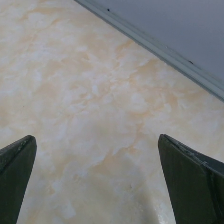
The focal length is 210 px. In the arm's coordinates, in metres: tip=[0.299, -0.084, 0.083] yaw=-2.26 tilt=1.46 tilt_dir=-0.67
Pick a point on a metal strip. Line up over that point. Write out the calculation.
Metal strip: at (196, 72)
Where the gripper would land: (105, 170)
Error right in the picture ≈ 0.121 m
Error up in the picture ≈ 0.127 m
Picture right, in the arm's axes = (cos(yaw), sin(yaw)) = (cos(-2.26), sin(-2.26)) = (-0.636, -0.772)
Picture up, in the arm's axes = (-sin(yaw), cos(yaw)) = (0.772, -0.636)
Move = error right × picture right + error up × picture up = 0.121 × (-0.636, -0.772) + 0.127 × (0.772, -0.636) = (0.021, -0.174) m
New position = tip + move = (0.299, -0.084) + (0.021, -0.174) = (0.320, -0.258) m
Length of the move = √(0.021² + (-0.174)²) = 0.175 m
Already lined up (within 0.02 m)? 0.175 ≥ 0.02, so no
